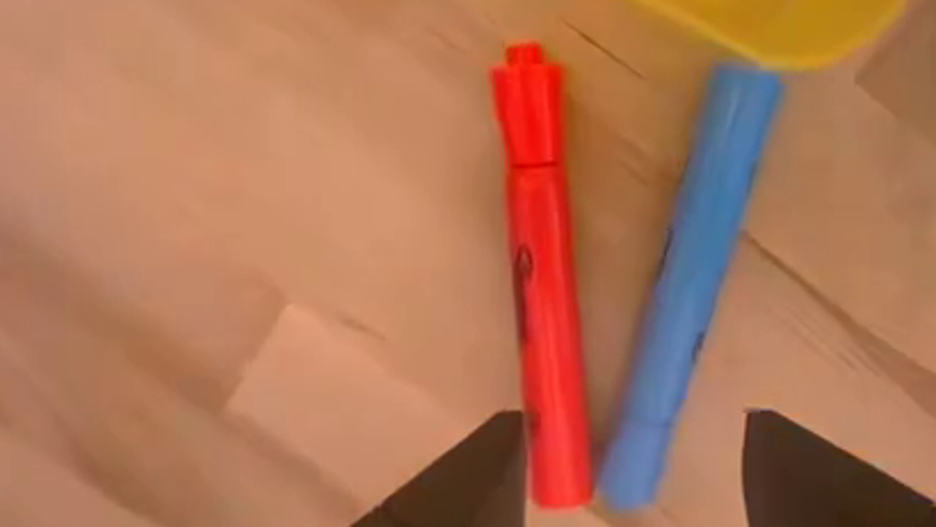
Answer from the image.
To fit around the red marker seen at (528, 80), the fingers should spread 1.5 centimetres.
